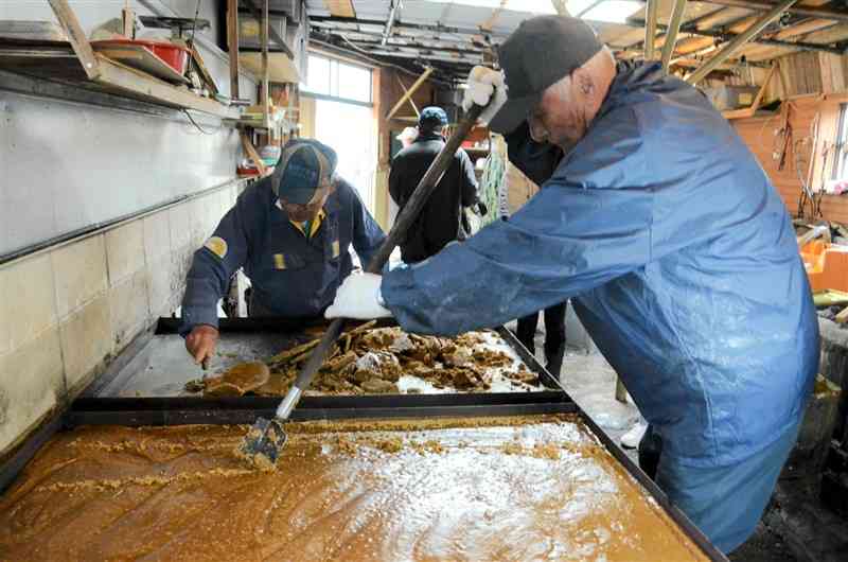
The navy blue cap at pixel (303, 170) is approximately 0.2 meters in width.
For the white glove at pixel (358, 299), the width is 0.1 meters.
